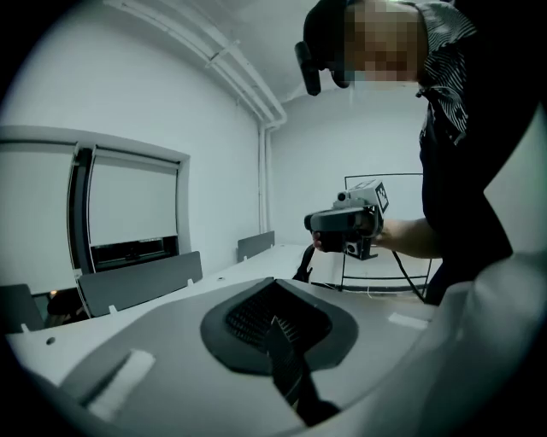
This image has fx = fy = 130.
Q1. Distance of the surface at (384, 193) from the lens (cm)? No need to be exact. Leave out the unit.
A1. 20

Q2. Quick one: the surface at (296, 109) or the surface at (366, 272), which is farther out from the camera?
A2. surface at (296, 109)

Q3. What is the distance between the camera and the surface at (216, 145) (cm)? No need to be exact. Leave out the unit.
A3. 120

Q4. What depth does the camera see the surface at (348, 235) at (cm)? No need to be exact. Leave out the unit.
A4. 22

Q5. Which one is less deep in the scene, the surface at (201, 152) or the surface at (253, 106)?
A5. surface at (201, 152)

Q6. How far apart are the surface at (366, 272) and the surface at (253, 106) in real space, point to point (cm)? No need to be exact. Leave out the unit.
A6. 294

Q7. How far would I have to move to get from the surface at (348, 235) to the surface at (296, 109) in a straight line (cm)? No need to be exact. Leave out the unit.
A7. 268

